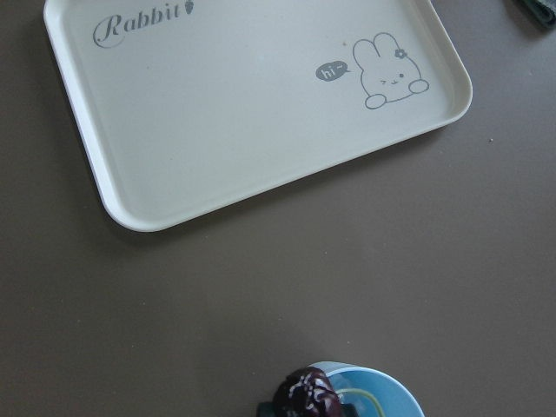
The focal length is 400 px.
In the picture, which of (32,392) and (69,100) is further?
(69,100)

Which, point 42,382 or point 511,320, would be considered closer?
point 42,382

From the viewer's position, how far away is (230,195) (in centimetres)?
30.7

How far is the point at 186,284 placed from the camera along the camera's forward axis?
294 mm

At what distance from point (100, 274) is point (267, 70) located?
0.20 m

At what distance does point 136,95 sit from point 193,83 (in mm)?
45

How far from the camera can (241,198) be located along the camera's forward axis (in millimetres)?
302

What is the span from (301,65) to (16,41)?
0.749 ft

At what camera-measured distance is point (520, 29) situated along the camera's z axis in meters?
0.36

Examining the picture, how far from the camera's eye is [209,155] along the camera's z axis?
31.3 centimetres

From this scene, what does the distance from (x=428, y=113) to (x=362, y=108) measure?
0.06m

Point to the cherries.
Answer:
[303,394]

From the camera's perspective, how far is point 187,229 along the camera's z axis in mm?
302

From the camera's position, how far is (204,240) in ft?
0.99

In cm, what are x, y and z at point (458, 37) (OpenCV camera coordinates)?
(15.9, -15.3, 35.7)

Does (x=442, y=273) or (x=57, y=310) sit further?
(x=442, y=273)

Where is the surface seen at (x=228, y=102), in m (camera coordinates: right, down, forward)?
(-0.040, -0.086, 0.323)

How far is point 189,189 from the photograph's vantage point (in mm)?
307
